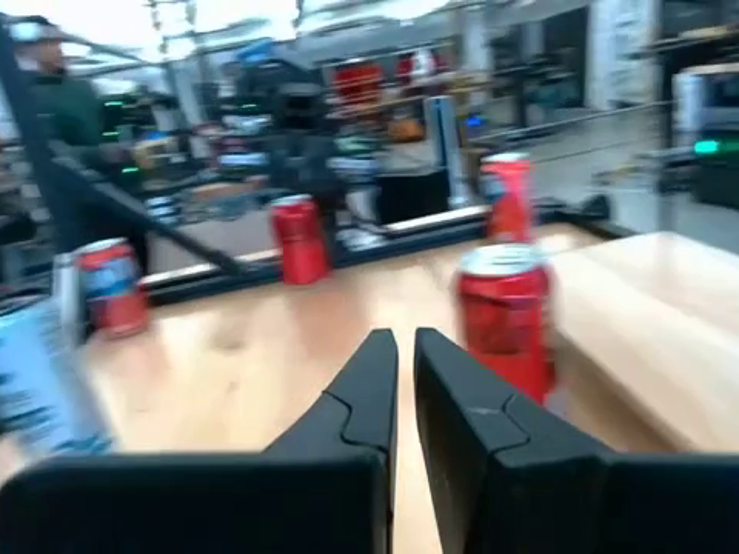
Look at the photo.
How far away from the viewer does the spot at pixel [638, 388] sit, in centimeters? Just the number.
30.3
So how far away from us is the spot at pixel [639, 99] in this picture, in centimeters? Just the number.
464.0
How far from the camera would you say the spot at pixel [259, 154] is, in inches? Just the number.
22.3
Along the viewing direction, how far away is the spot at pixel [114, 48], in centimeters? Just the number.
329.5
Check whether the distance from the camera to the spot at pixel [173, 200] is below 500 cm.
yes
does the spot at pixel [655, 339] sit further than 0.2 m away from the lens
yes
